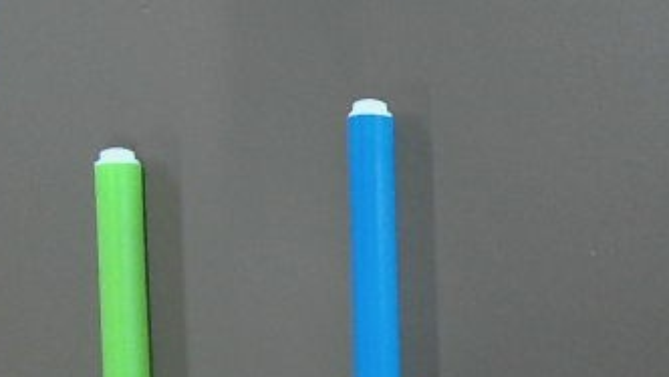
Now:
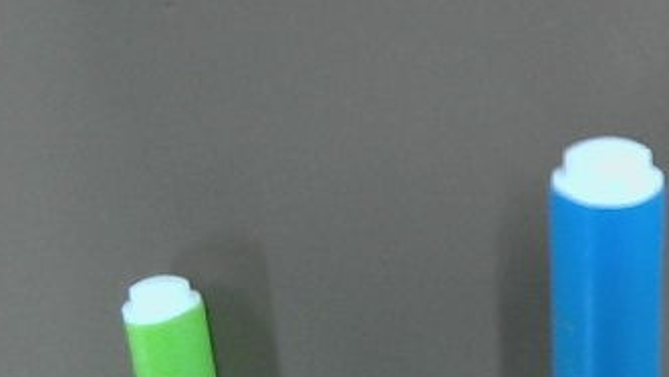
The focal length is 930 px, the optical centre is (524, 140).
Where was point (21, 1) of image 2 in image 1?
[69, 8]
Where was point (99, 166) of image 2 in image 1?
[95, 94]
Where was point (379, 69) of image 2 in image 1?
[250, 28]
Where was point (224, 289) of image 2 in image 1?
[154, 161]
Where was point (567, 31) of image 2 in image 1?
[347, 0]
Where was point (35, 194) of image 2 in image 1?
[56, 114]
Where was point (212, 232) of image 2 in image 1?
[152, 127]
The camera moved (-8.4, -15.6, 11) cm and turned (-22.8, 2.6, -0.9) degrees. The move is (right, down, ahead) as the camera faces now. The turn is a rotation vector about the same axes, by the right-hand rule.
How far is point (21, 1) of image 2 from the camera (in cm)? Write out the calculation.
Match in image 1: (69, 8)
Lens distortion: small
With the camera's turn undone = (69, 8) rotated by (22.8, -2.6, 0.9) degrees = (-57, -436)
Shift in y = -436 - 1 = -437 px
Pixels from centre = -436 - 140 = -576 px
Depth = (focal length × move down - pixels from centre × move ahead) / shift = (930 × (-15.6) - (-576) × 11) / (-437) = (-14508 - (-6336)) / (-437) = -8172 / (-437) = 18.7 cm
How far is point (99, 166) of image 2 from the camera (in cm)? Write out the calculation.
Match in image 1: (95, 94)
Lens distortion: small
With the camera's turn undone = (95, 94) rotated by (22.8, -2.6, 0.9) degrees = (-5, -321)
Shift in y = -321 - 166 = -487 px
Pixels from centre = -321 - 140 = -461 px
Depth = (focal length × move down - pixels from centre × move ahead) / shift = (930 × (-15.6) - (-461) × 11) / (-487) = (-14508 - (-5071)) / (-487) = -9437 / (-487) = 19.4 cm
